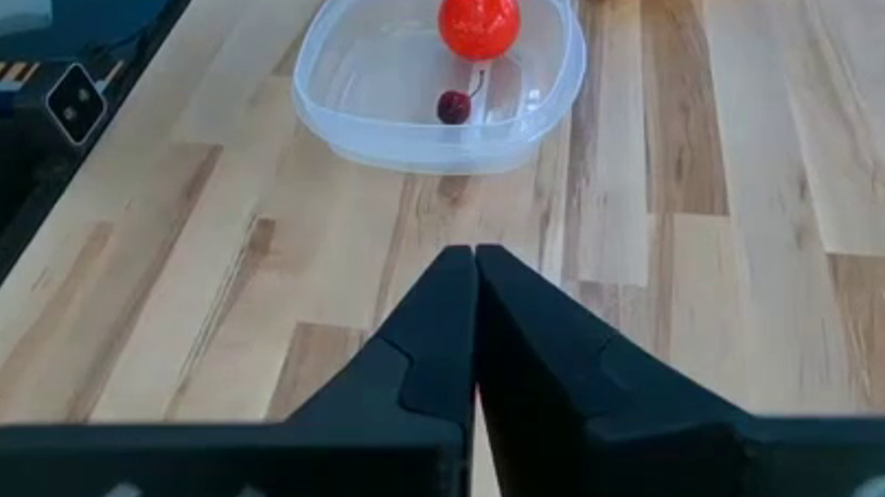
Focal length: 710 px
Tool tip moves 200 millimetres along its heading. Still short of the orange toy fruit at <478, 16> afterwards?
Yep
Can you tell me the distance from the gripper's fingers to the small cherry in mm? Tell me briefly.
Distance from the fingertips to the small cherry: 344 millimetres.
